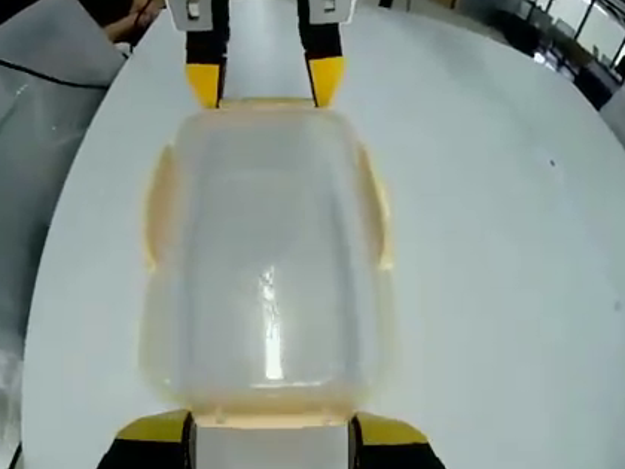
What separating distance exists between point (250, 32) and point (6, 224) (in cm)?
42.2

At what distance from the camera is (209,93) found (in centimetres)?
17.8

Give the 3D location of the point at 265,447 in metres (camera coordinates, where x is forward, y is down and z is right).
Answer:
(0.149, 0.121, -0.023)

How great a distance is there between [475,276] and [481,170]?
5.28 inches

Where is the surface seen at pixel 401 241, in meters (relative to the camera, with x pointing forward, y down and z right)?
(0.236, 0.004, 0.068)

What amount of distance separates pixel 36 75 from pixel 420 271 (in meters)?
0.44

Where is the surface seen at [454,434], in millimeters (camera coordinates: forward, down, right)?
(165, 127, 102)

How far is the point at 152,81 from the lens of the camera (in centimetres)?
32.2

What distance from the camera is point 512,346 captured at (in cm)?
20.4

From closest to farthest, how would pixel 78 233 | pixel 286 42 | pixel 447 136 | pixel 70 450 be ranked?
pixel 70 450 < pixel 78 233 < pixel 447 136 < pixel 286 42

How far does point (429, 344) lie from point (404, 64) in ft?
1.28

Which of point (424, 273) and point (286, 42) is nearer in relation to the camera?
point (424, 273)

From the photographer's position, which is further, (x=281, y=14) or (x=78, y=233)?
(x=281, y=14)

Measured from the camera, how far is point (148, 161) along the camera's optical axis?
0.25 m

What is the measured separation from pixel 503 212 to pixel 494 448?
21.4 centimetres

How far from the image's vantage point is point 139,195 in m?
0.23

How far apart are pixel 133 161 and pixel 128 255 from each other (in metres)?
0.10

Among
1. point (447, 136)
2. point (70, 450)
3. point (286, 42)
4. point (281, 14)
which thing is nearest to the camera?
point (70, 450)

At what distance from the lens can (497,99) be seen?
418 millimetres

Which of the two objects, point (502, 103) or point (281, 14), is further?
point (281, 14)

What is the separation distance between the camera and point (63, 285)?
0.589 ft

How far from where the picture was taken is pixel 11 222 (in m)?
0.18

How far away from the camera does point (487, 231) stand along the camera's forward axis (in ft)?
0.84
